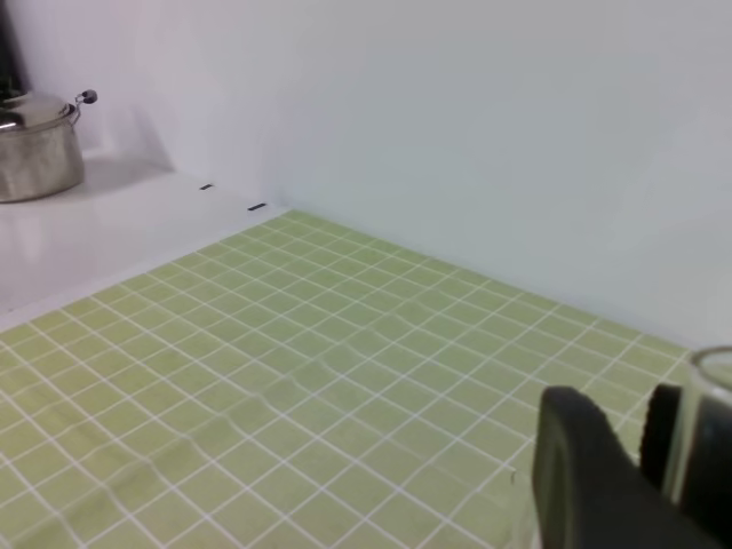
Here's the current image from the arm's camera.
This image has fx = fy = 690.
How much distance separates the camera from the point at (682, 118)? 24.6 inches
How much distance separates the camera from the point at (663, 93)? 24.7 inches
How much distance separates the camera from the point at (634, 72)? 25.1 inches
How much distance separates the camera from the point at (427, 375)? 26.7 inches
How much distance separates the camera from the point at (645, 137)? 25.8 inches
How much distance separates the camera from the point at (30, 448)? 23.8 inches
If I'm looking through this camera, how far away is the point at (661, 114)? 25.0 inches
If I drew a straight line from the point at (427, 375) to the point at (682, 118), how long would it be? 12.9 inches
